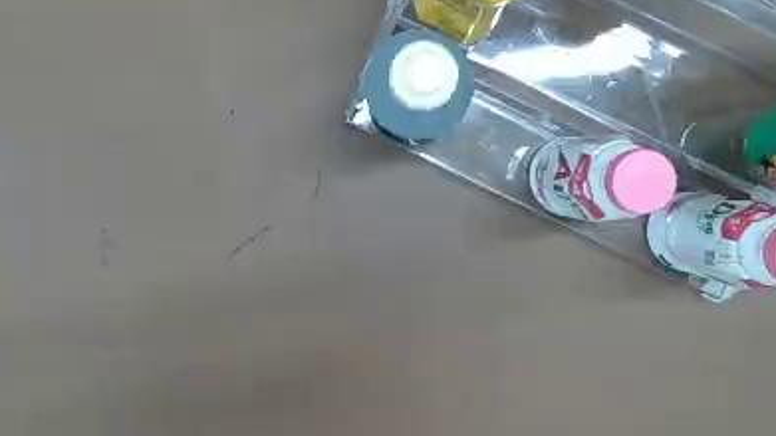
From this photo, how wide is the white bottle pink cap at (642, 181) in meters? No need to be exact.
0.04 m.

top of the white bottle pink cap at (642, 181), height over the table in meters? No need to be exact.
0.20 m.

